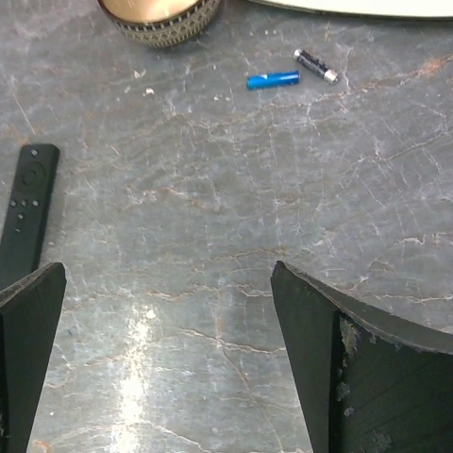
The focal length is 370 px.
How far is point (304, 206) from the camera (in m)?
0.280
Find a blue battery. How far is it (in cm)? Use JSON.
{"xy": [266, 80], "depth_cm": 30.7}
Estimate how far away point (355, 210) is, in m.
0.270
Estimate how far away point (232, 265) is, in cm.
28.2
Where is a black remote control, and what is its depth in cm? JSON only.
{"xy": [19, 252], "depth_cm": 31.8}
